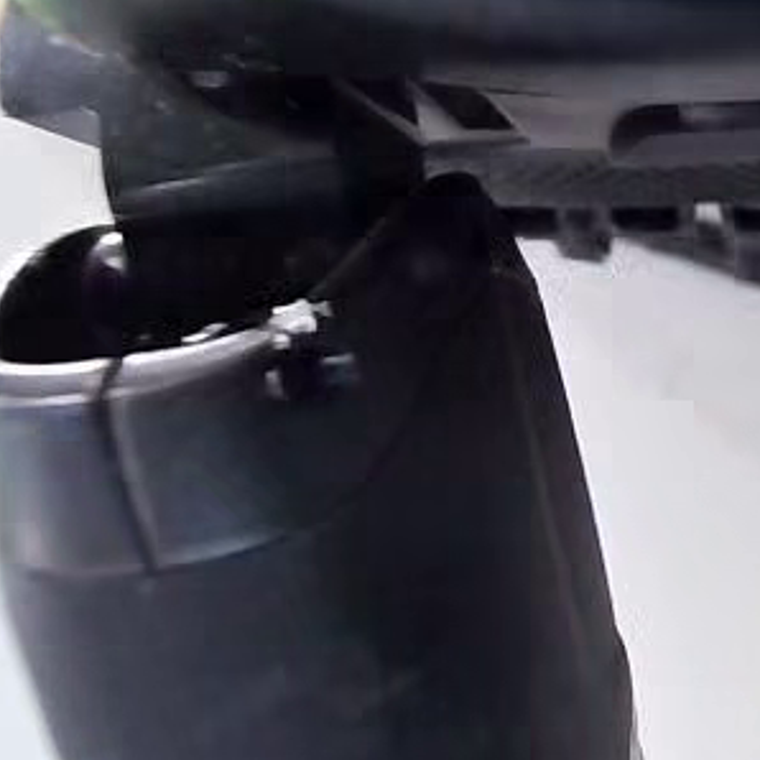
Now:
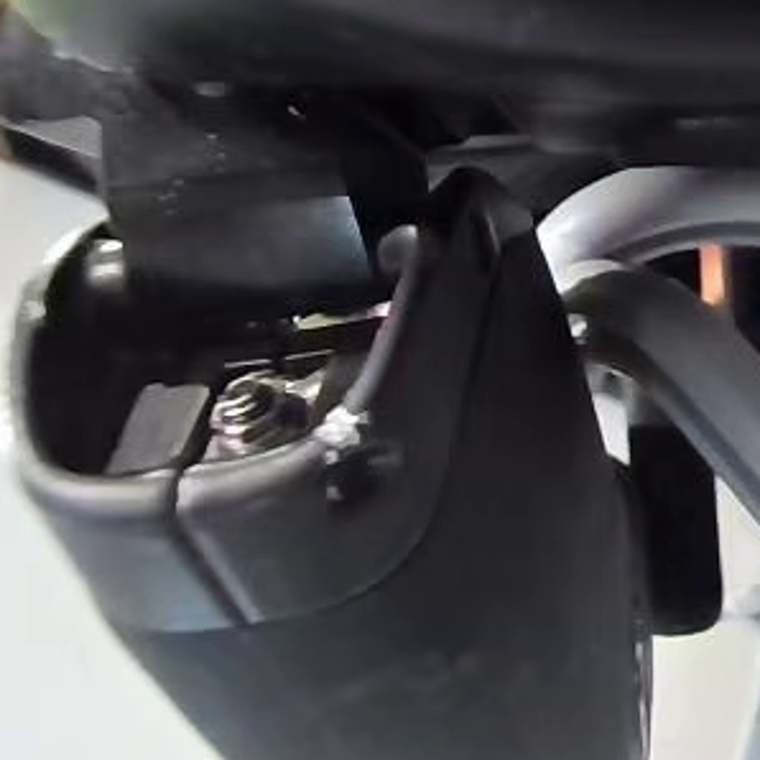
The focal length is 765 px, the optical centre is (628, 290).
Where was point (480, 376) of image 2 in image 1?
on the gripper
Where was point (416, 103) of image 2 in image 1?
on the gripper
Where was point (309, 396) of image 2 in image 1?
moved
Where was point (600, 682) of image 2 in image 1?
on the gripper
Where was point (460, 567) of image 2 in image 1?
on the gripper
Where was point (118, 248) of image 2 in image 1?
on the gripper
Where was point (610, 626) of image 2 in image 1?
on the gripper
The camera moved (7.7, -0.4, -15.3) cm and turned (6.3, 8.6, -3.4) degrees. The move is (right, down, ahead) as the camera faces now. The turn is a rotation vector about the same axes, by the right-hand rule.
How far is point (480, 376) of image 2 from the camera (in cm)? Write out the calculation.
Match in image 1: it moves with the camera, so can't triangulate
Depth ≈ 6.1 cm
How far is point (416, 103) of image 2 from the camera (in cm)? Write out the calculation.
Match in image 1: it moves with the camera, so can't triangulate
Depth ≈ 6.4 cm
